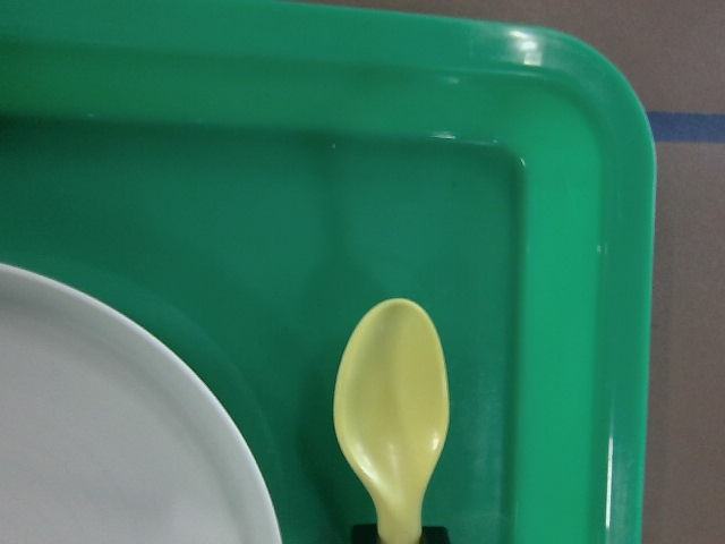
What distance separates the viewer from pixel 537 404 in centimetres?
16.3

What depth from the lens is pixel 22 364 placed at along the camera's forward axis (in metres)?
0.143

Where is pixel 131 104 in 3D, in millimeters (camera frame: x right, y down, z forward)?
(-64, -47, 145)

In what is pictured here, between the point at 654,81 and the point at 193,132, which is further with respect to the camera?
the point at 654,81

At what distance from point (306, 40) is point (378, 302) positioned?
0.077m

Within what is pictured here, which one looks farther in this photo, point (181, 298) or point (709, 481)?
point (709, 481)

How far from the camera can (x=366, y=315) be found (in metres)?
0.147

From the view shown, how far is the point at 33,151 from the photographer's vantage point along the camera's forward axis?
0.147 m

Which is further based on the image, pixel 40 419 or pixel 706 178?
pixel 706 178

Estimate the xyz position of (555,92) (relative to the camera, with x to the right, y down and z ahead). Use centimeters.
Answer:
(5.1, -4.8, 13.9)

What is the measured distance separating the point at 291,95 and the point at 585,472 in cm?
13.3

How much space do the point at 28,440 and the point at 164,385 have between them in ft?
0.133

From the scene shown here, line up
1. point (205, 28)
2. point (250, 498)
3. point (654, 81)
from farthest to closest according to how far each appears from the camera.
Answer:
point (654, 81) → point (250, 498) → point (205, 28)

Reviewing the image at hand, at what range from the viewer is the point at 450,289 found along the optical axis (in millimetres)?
165

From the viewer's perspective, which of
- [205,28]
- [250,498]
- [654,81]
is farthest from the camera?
[654,81]

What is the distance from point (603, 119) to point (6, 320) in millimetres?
168

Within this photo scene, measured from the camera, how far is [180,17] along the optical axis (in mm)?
121

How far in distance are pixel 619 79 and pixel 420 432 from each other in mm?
107

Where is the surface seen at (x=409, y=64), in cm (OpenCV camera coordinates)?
(1.1, -5.1, 12.9)

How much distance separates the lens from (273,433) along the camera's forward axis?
0.525 feet

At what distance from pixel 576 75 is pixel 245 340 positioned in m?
0.117

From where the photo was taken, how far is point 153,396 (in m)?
0.147

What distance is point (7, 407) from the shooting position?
5.60 inches
